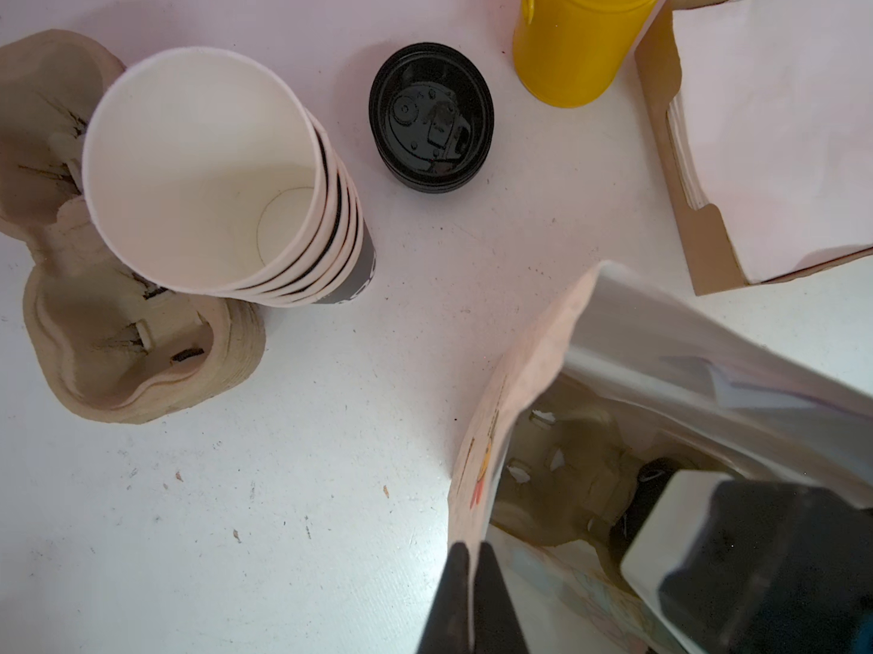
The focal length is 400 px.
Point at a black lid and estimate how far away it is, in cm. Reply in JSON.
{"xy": [432, 109], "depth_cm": 30.6}
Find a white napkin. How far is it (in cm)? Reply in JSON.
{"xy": [815, 139], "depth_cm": 31.0}
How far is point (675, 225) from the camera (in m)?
0.344
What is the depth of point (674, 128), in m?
0.314
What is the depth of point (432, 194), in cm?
33.4
